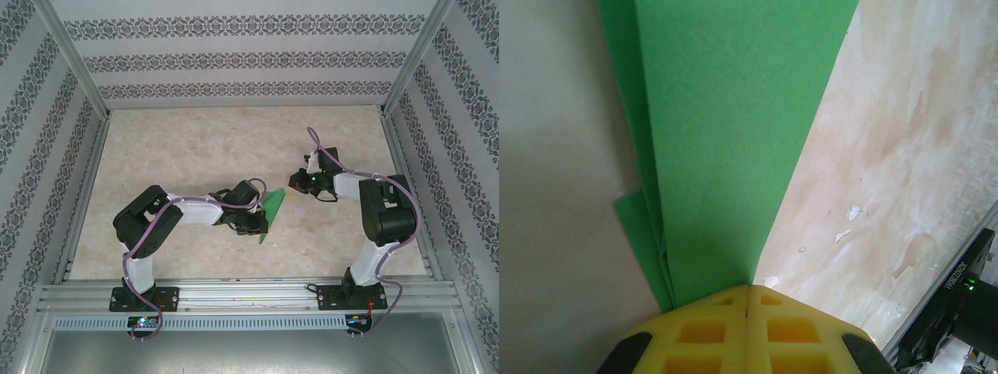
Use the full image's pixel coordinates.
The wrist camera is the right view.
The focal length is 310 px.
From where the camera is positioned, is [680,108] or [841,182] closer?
[680,108]

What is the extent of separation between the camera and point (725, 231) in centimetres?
7.4

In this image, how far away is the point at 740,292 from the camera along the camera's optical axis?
0.08 metres

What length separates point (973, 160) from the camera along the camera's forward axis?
222 millimetres

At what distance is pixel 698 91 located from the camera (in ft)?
0.18

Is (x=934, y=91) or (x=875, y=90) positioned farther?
(x=934, y=91)

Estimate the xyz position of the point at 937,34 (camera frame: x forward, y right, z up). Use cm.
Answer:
(12.4, 7.9, 6.3)

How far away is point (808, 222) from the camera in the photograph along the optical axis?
0.10 m

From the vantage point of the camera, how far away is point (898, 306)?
0.21m

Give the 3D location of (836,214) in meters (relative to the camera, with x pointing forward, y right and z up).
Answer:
(0.116, 0.035, -0.009)

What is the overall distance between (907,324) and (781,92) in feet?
0.83

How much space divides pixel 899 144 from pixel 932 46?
0.04 metres

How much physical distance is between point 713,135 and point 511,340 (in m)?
0.05

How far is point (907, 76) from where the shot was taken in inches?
4.66

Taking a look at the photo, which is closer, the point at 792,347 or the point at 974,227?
the point at 792,347

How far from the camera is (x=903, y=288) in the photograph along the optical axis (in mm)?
204

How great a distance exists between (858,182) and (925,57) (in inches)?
2.33

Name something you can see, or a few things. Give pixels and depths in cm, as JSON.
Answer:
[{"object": "paper", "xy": [734, 140], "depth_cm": 6.6}, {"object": "small green light", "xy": [971, 287], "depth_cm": 28.6}]
